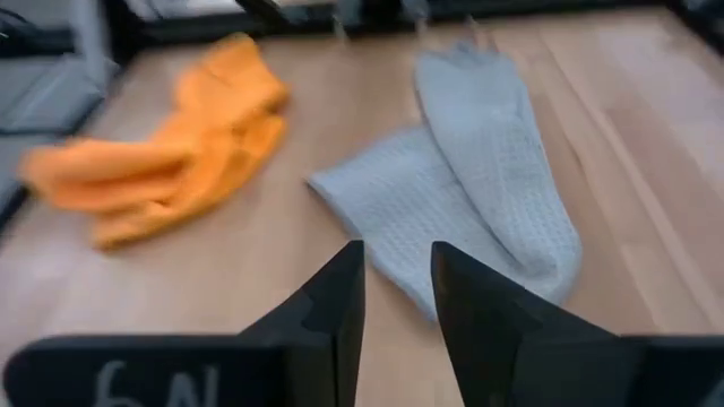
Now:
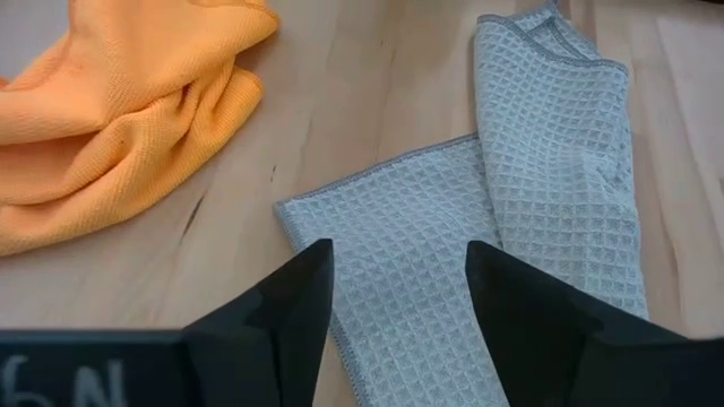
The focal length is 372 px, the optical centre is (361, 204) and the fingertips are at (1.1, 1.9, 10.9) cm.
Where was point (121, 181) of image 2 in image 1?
[211, 182]
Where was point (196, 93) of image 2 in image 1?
[247, 132]
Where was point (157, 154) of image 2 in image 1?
[230, 165]
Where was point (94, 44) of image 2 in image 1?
[187, 113]
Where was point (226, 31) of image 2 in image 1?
[259, 95]
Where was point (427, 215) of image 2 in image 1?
[402, 165]
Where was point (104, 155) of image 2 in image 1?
[200, 170]
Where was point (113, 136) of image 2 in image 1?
[204, 159]
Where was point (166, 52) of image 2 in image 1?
[227, 112]
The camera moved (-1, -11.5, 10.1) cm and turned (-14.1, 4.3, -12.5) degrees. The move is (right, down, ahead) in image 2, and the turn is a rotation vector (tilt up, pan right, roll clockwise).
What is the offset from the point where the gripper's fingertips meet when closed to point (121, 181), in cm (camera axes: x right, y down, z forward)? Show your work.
Match in image 1: (211, 182)
Lens distortion: small
Without the rotation = (211, 182) rotated by (14.1, -4.3, 12.5) degrees = (187, 46)
Disparity in y = 46 - 181 = -135 px
Pixels from centre = 46 - 204 = -158 px
Depth = (focal length * move down - pixels from centre * move ahead) / disparity = (372 * (-11.5) - (-158) * 10.1) / (-135) = (-4278 - (-1595.8)) / (-135) = -2682.2 / (-135) = 19.9 cm
Right of the camera ~ -13.0 cm
Down from the camera ~ -1.2 cm
Offset = (right, down, depth) - fingertips = (-13.0, -1.2, 19.9) - (1.1, 1.9, 10.9) = (-14.1, -3.1, 9.0) cm
Between the fingers? no
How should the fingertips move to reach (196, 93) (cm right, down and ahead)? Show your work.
Match in image 1: (247, 132)
Lens distortion: small
Without the rotation = (247, 132) rotated by (14.1, -4.3, 12.5) degrees = (235, -3)
Disparity in y = -3 - 93 = -96 px
Pixels from centre = -3 - 204 = -207 px
Depth = (focal length * move down - pixels from centre * move ahead) / disparity = (372 * (-11.5) - (-207) * 10.1) / (-96) = (-4278 - (-2090.7)) / (-96) = -2187.3 / (-96) = 22.8 cm
Right of the camera = (x - centre x) * depth / focal length = (196 - 361) * 22.8 / 372 = -10.1 cm
Down from the camera = (y - centre y) * depth / focal length = (93 - 204) * 22.8 / 372 = -6.8 cm
Offset = (right, down, depth) - fingertips = (-10.1, -6.8, 22.8) - (1.1, 1.9, 10.9) = (-11.2, -8.7, 11.9) cm
Between the fingers? no
